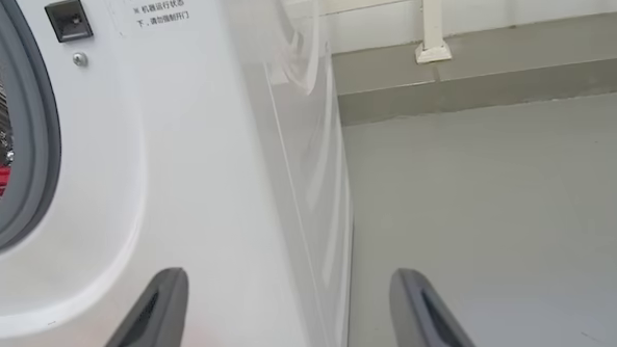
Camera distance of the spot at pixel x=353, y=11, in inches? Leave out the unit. 44.0
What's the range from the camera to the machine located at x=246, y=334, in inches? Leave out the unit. 15.6
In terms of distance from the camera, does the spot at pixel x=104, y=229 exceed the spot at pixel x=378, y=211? nope
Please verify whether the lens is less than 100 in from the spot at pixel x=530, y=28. yep
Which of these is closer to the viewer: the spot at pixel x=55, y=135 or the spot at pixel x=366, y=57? spot at pixel x=55, y=135
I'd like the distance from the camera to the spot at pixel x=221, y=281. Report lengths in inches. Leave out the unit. 14.4
